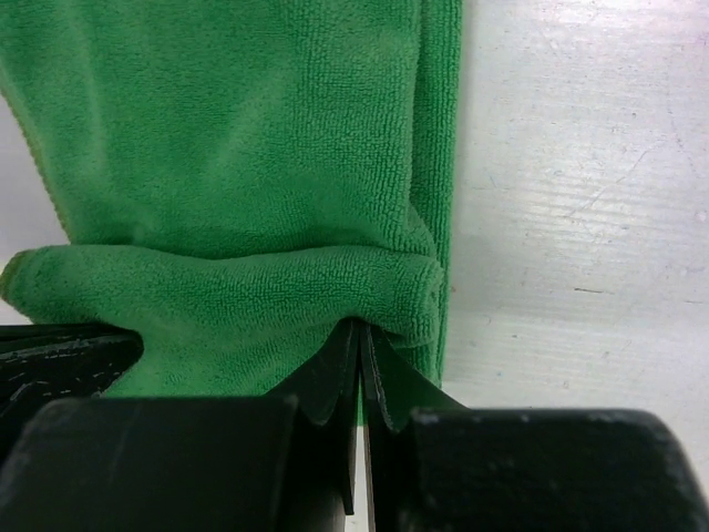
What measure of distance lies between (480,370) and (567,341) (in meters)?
0.04

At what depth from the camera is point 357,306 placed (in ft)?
0.44

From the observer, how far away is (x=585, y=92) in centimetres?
12.8

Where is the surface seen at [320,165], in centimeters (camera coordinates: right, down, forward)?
(-1.3, -3.3, 13.4)

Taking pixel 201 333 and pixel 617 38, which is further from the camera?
pixel 201 333

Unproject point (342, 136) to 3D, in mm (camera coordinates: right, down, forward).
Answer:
(-6, -40, 129)

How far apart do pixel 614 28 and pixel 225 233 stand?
0.440 feet

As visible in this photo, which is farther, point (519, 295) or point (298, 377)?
point (519, 295)

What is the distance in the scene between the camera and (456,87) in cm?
12.8

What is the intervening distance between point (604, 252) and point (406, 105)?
85 mm

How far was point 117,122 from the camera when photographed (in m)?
0.15

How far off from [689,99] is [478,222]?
0.07m

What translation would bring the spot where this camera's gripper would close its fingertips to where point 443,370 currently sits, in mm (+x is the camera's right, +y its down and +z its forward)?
(35, 23, 35)

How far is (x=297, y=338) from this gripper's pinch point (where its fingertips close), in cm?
2.3

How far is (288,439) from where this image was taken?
1.37 inches

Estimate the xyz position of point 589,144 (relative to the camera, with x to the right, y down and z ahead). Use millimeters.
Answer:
(70, -40, 134)

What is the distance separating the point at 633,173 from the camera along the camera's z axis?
0.444 ft

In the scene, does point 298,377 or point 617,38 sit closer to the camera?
point 298,377

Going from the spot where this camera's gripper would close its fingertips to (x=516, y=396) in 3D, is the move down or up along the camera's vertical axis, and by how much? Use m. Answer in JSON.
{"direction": "down", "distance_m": 0.034}

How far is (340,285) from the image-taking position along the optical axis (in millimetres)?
134

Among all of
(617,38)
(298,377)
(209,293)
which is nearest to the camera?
(298,377)

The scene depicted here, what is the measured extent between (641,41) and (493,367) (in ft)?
0.40

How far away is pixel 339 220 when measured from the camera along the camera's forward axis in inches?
5.53

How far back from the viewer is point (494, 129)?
13.7 cm

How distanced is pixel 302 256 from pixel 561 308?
0.318 feet

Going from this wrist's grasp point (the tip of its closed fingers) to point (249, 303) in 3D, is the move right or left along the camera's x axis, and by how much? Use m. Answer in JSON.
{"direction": "left", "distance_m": 0.036}

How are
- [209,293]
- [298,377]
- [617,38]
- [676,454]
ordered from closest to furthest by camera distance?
[676,454] → [298,377] → [617,38] → [209,293]
